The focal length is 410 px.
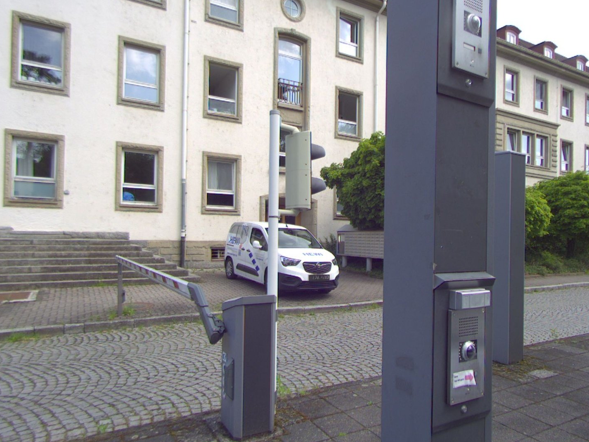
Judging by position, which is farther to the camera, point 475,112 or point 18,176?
point 18,176

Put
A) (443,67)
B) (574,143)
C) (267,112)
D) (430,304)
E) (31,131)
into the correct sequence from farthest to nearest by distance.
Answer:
(574,143) > (31,131) > (430,304) > (267,112) > (443,67)

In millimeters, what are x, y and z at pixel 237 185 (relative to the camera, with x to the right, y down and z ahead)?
(-2214, -1337, 15965)

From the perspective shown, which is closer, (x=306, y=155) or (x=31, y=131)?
(x=306, y=155)

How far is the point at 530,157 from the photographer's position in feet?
82.1

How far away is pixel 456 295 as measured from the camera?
11.6m

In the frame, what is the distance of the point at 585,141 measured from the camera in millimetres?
28333

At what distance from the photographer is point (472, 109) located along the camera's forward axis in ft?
4.39

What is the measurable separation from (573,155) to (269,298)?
90.1 ft

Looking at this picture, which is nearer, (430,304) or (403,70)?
(403,70)

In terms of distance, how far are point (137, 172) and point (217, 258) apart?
7.90 meters

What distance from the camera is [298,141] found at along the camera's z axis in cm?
309

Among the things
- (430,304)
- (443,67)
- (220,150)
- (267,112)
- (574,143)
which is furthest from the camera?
(574,143)

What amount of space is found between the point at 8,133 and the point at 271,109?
12.9 meters

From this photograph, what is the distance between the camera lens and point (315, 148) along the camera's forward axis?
308 centimetres

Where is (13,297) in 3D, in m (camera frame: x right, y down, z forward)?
(-5.92, 1.54, 8.65)

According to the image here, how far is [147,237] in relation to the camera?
565 inches

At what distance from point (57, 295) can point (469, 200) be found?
9.59 meters

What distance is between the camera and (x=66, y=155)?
13269 mm

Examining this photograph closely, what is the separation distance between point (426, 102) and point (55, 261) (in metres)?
11.7

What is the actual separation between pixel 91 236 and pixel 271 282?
234 inches

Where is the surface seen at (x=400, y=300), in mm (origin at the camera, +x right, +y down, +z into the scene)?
(2773, 1990, 10492)

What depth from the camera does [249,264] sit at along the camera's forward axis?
1100cm
